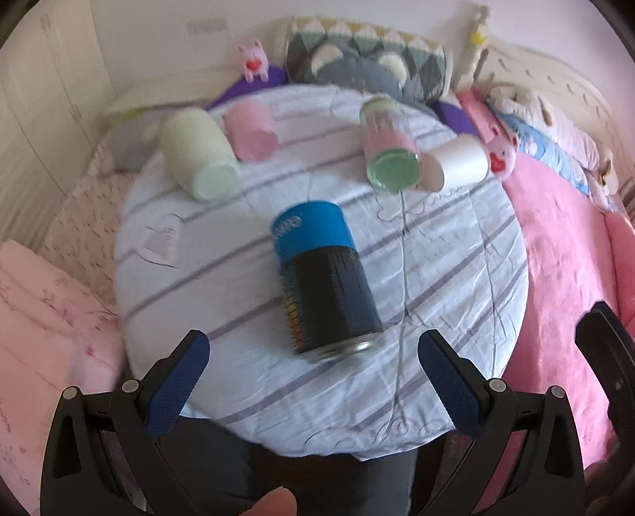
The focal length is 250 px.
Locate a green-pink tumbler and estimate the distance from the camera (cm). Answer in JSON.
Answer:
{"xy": [389, 148], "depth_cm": 24.1}

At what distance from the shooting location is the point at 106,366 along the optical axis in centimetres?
38.9

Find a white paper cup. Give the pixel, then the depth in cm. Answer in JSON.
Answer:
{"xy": [457, 162], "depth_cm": 25.9}

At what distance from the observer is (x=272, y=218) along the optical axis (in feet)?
0.833

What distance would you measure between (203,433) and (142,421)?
35.8cm

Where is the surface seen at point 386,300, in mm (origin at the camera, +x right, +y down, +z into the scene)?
(62, 38, 218)

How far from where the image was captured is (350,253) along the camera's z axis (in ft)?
0.590

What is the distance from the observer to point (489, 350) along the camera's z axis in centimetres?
19.5

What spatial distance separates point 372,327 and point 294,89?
45.9 centimetres

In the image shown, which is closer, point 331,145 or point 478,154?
point 478,154

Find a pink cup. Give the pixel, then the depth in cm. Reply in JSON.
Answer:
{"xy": [252, 131], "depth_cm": 25.9}

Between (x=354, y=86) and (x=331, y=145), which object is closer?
(x=331, y=145)

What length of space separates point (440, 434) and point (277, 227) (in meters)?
0.240

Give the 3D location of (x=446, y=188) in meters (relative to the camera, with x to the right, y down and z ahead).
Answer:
(0.159, -0.086, 0.272)

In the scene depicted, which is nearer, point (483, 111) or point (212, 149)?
point (212, 149)

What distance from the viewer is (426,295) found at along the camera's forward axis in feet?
0.727

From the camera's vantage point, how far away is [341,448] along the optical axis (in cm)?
16.5

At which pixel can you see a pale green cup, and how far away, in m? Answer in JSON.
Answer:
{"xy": [197, 154], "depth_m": 0.219}

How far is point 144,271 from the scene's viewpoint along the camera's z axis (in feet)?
0.698

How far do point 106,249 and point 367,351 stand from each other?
0.957 meters

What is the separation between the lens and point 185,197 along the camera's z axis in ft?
0.853

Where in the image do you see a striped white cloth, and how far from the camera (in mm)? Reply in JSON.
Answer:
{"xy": [461, 277], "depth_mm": 234}
